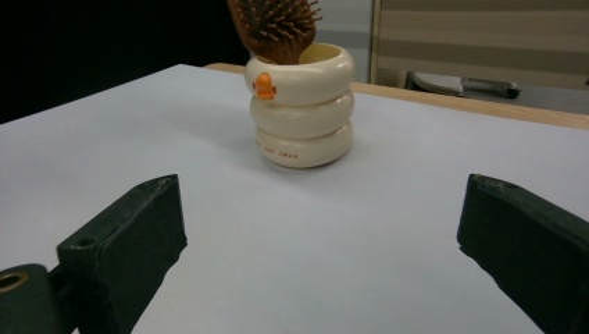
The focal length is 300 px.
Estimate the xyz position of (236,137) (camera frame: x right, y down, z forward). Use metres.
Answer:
(-0.068, -0.035, 0.363)

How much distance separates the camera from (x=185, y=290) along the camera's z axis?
19.5 cm

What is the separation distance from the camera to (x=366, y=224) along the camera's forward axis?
0.758 ft

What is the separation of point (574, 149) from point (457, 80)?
178.5 centimetres

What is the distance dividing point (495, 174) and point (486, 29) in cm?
119.1

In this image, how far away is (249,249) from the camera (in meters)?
0.219

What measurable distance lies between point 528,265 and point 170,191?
0.300 feet

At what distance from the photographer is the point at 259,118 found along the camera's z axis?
11.12 inches

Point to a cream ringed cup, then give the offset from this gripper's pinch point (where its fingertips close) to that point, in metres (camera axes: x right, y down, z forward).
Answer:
(302,105), offset (-0.002, -0.059, 0.146)

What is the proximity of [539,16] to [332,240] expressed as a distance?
1.321 meters

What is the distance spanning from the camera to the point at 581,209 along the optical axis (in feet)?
0.745

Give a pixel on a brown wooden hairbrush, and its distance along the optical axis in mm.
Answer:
(275, 27), 269 mm

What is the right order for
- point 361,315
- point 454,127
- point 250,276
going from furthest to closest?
point 454,127, point 250,276, point 361,315

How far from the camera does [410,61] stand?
1.403 m

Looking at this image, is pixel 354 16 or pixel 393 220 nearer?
pixel 393 220

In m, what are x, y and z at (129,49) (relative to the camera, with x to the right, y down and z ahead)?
(-0.542, -0.387, 0.992)

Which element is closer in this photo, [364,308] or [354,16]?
[364,308]

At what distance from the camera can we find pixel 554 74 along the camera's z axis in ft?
3.698

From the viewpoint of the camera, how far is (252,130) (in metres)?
0.377
